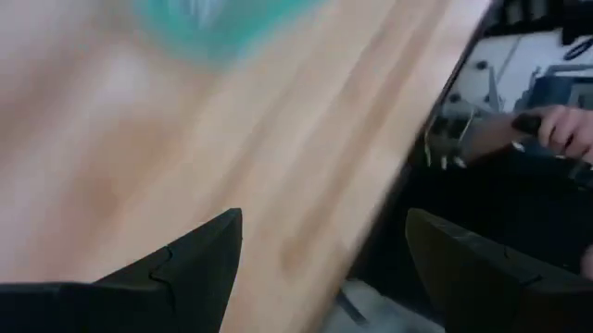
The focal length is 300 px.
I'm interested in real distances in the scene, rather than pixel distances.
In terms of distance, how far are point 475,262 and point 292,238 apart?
0.729ft

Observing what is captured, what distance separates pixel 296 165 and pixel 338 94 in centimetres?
8.2

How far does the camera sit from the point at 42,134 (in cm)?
16.4

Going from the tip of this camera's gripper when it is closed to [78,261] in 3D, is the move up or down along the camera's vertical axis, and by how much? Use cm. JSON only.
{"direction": "down", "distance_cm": 3.8}

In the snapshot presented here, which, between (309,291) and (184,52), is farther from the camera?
(309,291)

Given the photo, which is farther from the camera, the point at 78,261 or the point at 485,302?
the point at 78,261

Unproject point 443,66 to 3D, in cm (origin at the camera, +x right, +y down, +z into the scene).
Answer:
(19.1, -13.7, 39.4)

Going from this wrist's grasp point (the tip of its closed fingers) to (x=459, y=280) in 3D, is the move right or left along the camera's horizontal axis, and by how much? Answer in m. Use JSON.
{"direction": "right", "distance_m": 0.031}

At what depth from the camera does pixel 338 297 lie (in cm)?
33.7

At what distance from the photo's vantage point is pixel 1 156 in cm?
15.6

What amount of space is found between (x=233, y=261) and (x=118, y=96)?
14.7 cm

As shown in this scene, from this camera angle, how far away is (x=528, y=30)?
0.582 m

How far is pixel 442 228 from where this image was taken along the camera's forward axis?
0.283 ft

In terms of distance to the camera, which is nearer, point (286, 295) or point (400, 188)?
point (286, 295)

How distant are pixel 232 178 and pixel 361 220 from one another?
17.0 centimetres

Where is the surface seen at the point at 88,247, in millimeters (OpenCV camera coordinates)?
(-132, 49, 185)

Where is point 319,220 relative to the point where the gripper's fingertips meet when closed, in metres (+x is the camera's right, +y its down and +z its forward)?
(0.010, 0.032, 0.191)

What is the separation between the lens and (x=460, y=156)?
350 mm

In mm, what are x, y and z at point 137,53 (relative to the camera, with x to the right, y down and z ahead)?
(-101, -72, 185)

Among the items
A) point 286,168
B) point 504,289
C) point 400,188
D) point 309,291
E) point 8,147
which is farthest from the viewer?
point 400,188

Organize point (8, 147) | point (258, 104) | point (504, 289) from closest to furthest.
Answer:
point (504, 289), point (8, 147), point (258, 104)

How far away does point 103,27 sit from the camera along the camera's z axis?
0.568ft

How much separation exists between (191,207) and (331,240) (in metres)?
0.154

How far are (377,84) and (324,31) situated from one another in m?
0.087

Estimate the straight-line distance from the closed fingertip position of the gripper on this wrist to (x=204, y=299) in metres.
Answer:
0.051

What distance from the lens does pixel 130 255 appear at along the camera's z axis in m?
0.201

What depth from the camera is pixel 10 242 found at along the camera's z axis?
0.163 meters
